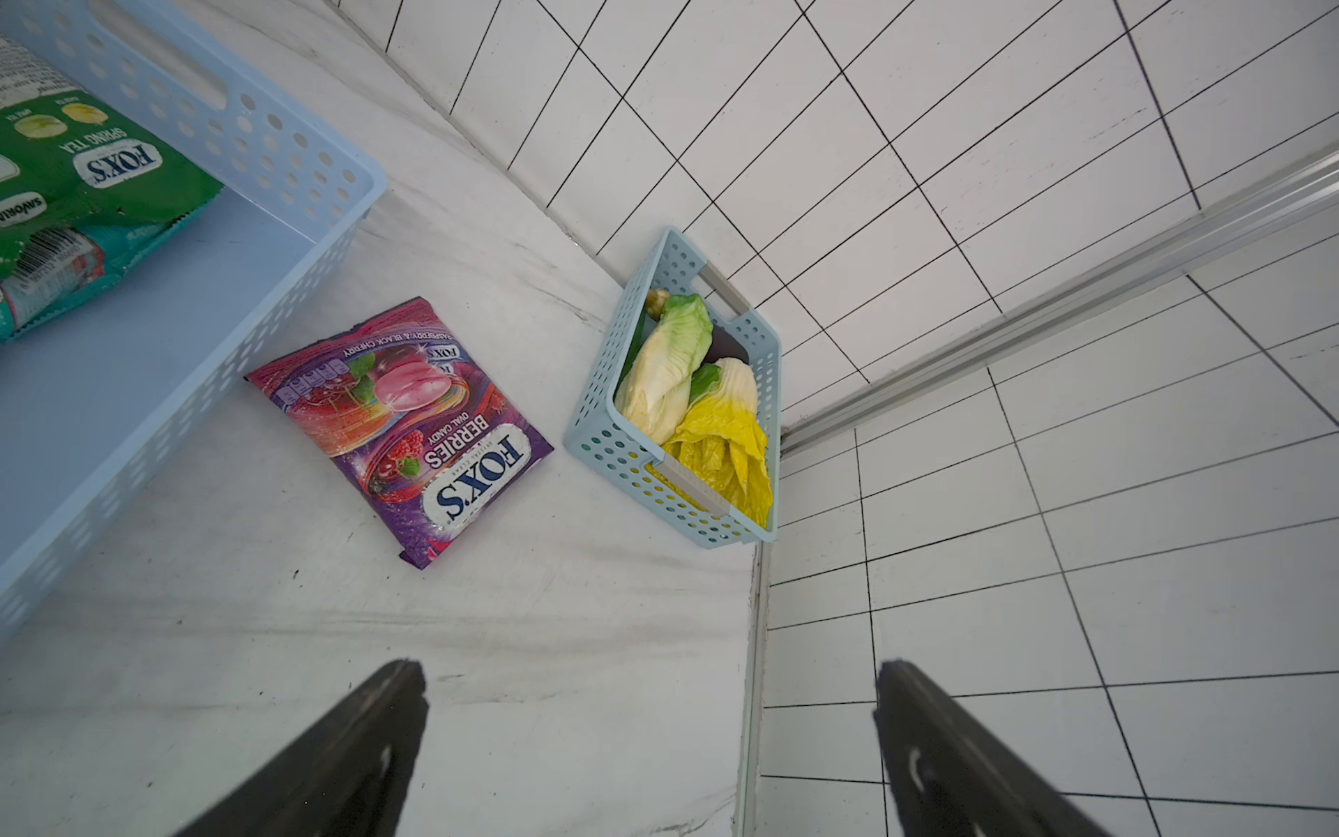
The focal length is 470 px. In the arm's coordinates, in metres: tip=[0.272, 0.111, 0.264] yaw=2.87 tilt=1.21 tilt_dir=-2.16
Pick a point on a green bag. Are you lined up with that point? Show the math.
Green bag: at (100, 190)
Going straight down, the gripper lands at: (352, 747)
Error right in the picture ≈ -0.208 m
Error up in the picture ≈ 0.219 m
Picture right, in the arm's axes = (cos(yaw), sin(yaw)) = (cos(2.87), sin(2.87)) = (-0.963, 0.268)
Picture up, in the arm's axes = (-sin(yaw), cos(yaw)) = (-0.268, -0.963)
Move = error right × picture right + error up × picture up = -0.208 × (-0.963, 0.268) + 0.219 × (-0.268, -0.963) = (0.142, -0.267) m
Target = tip + move = (0.272, 0.111) + (0.142, -0.267) = (0.414, -0.156) m
Distance to move = √(0.142² + (-0.267)²) = 0.302 m
Lined up (within 0.02 m)? 0.302 ≥ 0.02, so no
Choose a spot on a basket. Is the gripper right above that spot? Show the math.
Basket: at (602, 440)
Going straight down, the gripper lands at: (352, 747)
Error right in the picture ≈ 0.109 m
Error up in the picture ≈ 0.206 m
Picture right, in the arm's axes = (cos(yaw), sin(yaw)) = (cos(2.87), sin(2.87)) = (-0.963, 0.268)
Picture up, in the arm's axes = (-sin(yaw), cos(yaw)) = (-0.268, -0.963)
Move = error right × picture right + error up × picture up = 0.109 × (-0.963, 0.268) + 0.206 × (-0.268, -0.963) = (-0.160, -0.169) m
Target = tip + move = (0.272, 0.111) + (-0.160, -0.169) = (0.112, -0.058) m
Distance to move = √((-0.160)² + (-0.169)²) = 0.233 m
Lined up (within 0.02 m)? 0.233 ≥ 0.02, so no
